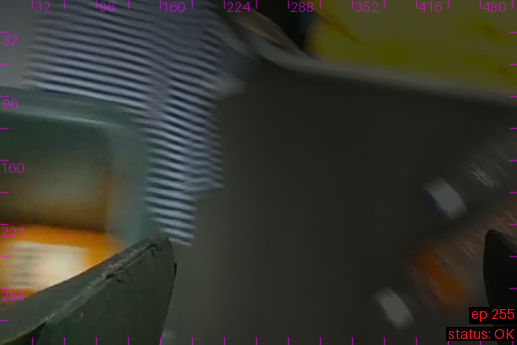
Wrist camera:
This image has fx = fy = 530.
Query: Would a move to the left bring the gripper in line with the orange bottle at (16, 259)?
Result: yes
